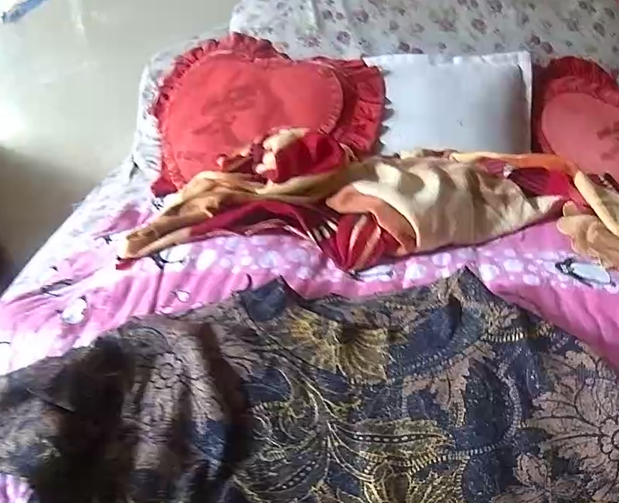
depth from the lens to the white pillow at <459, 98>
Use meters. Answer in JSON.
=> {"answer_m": 0.740}
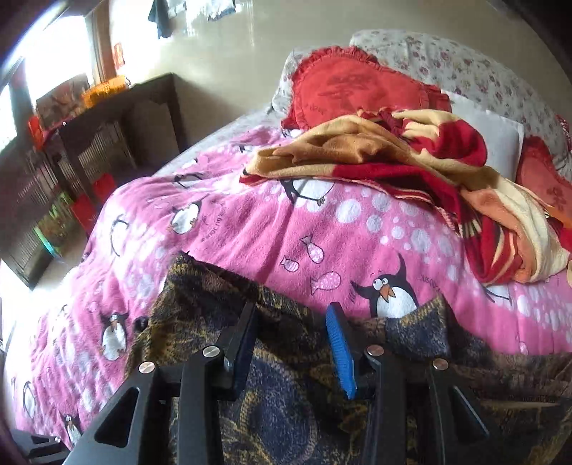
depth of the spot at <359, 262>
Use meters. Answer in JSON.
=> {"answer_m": 0.141}
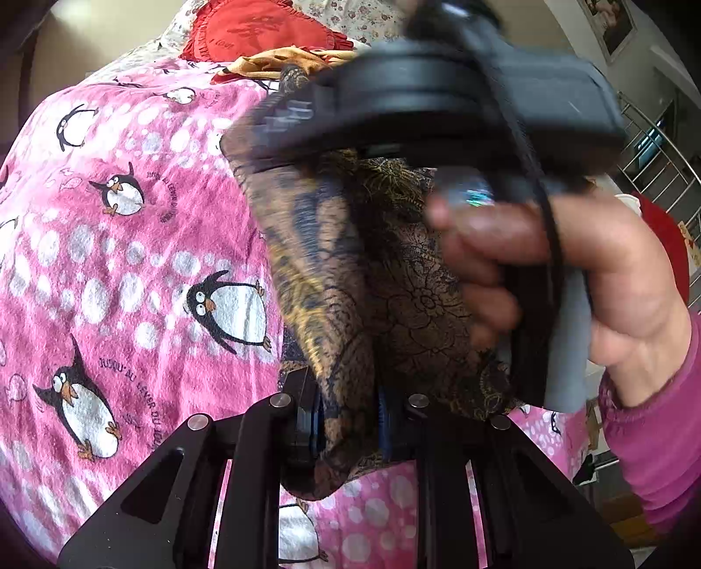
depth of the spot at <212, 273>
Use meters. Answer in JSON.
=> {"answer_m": 0.151}
